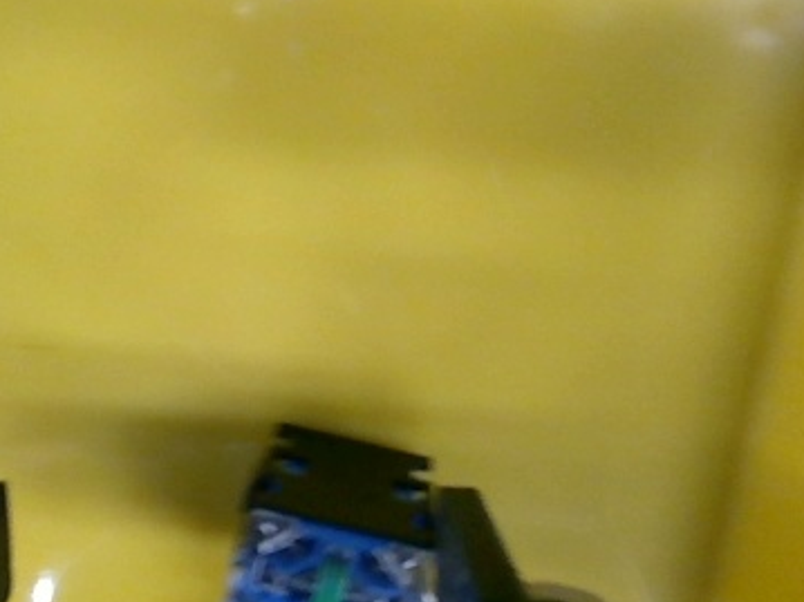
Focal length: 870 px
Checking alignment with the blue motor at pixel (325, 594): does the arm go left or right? right
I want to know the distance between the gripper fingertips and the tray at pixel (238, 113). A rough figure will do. roughly 8 centimeters
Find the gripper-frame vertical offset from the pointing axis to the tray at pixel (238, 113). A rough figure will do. up by 8 centimeters
